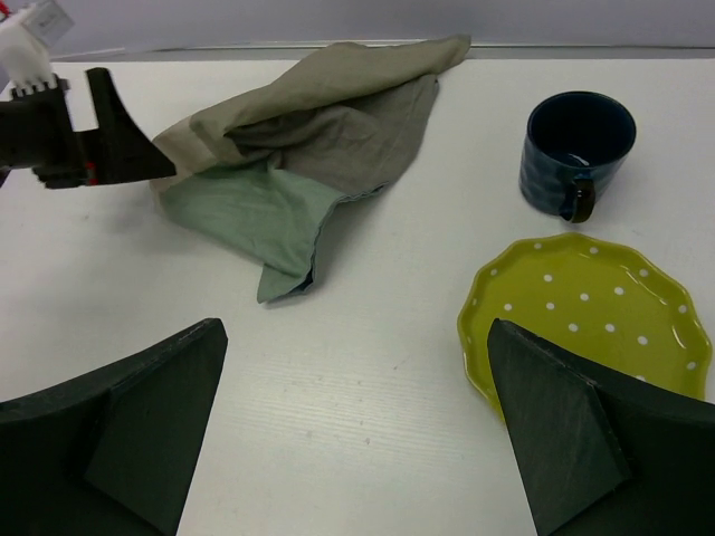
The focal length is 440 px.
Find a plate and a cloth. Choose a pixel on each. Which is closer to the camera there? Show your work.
Plate: pixel (589, 295), depth ≈ 39.1 cm
Cloth: pixel (266, 161), depth ≈ 50.6 cm
Compare the depths: 39.1 < 50.6
Closer to the camera: plate
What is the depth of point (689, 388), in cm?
34.0
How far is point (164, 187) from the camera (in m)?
0.504
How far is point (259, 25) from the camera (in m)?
0.625
